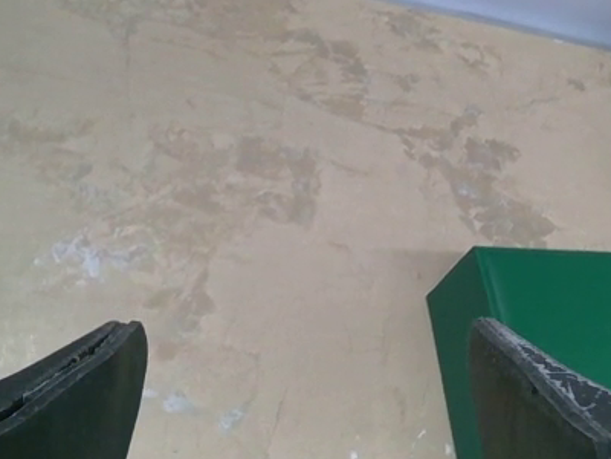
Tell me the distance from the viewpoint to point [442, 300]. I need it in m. 0.496
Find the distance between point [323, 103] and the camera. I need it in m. 0.602
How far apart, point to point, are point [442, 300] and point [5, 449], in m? 0.434
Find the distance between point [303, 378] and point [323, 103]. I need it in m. 0.261
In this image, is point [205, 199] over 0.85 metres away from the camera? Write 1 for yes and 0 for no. 0
